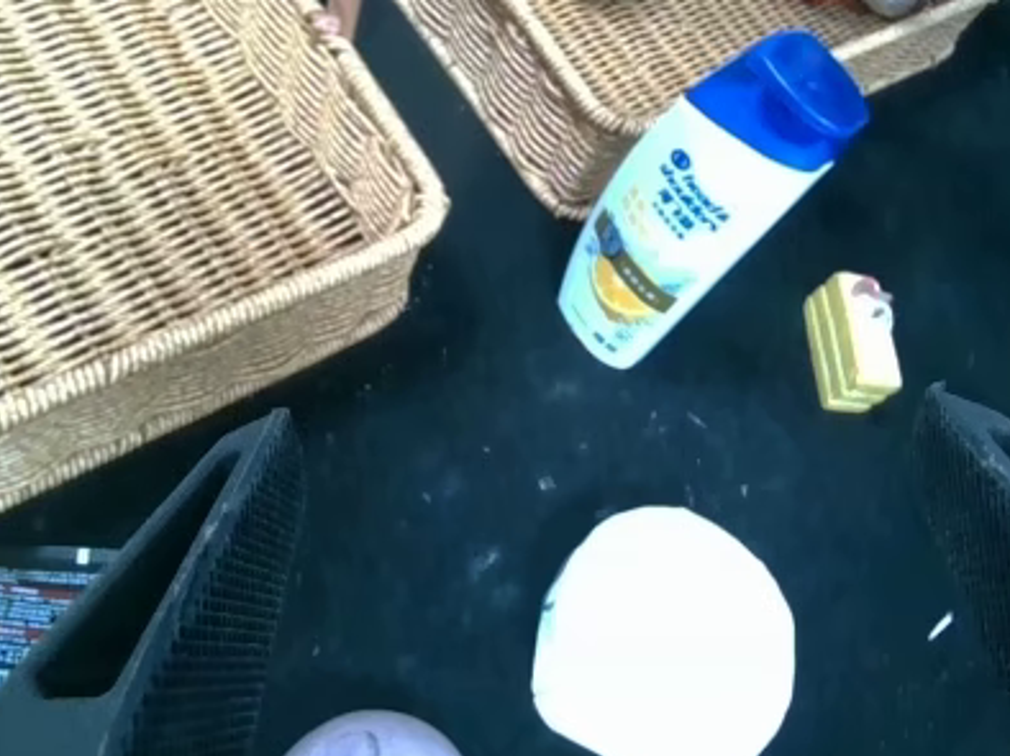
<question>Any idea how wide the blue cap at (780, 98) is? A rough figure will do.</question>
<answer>5 cm</answer>
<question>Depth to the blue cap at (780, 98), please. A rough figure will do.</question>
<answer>26 cm</answer>
